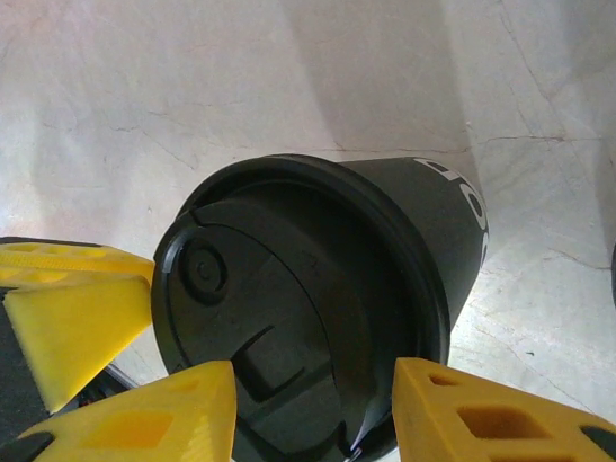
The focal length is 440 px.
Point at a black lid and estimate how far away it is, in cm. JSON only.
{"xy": [277, 283], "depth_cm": 10.0}
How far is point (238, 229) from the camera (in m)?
0.103
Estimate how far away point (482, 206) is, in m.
0.186
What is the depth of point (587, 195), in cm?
16.9
